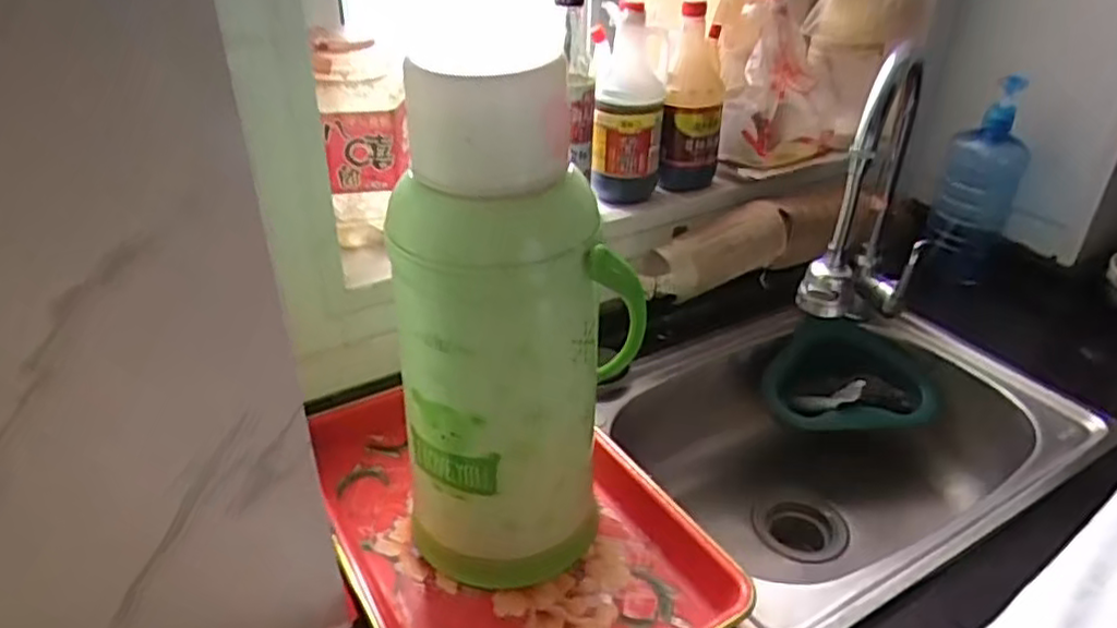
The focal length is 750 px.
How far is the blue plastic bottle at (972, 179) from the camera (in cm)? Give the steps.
Opposite edges: (1019, 73), (944, 274)
True size ≈ 28.4 cm
Size in the image = sqrt((1019 - 944)^2 + (274 - 73)^2) = 215 px
Depth = focal length * true size / size in the image = 750 * 28.4 / 215 = 99.1 cm
